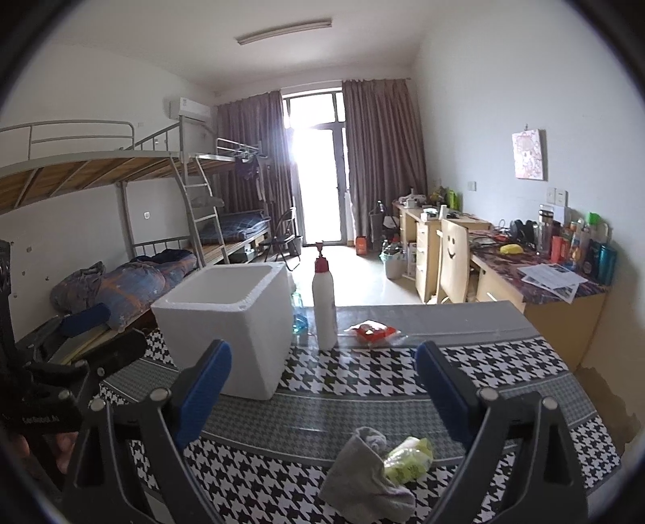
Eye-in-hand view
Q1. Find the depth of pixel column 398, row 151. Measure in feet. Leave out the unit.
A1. 10.7

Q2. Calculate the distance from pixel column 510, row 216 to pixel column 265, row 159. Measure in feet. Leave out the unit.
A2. 10.6

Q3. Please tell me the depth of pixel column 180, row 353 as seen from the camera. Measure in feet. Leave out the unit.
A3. 1.0

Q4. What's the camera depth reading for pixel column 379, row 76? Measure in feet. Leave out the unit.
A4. 9.4

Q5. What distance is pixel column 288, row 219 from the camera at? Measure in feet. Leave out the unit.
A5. 9.9

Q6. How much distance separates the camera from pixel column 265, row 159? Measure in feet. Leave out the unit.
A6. 10.9

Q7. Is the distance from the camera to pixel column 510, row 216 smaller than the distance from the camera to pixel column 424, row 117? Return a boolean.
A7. true

